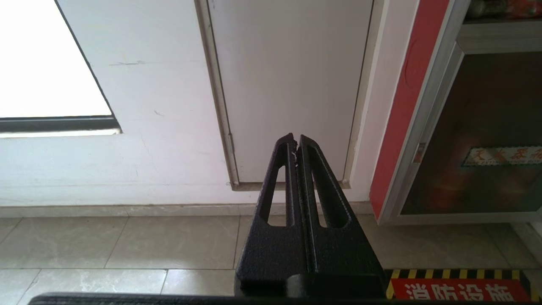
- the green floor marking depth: Not visible.
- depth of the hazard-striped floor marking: 1.10 m.
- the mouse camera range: Mouse not visible.
